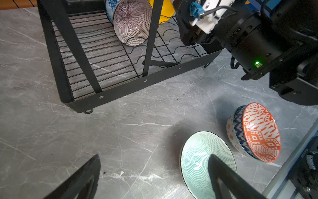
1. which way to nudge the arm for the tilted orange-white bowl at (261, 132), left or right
right
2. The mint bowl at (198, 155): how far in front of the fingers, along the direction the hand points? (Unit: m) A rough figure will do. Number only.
0.11
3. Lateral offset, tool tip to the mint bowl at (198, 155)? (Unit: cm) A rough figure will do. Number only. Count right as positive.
10
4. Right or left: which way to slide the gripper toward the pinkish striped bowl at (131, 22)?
left
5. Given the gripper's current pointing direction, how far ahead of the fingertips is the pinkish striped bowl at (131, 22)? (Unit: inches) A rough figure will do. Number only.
13
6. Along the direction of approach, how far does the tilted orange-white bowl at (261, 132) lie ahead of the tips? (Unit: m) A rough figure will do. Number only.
0.15
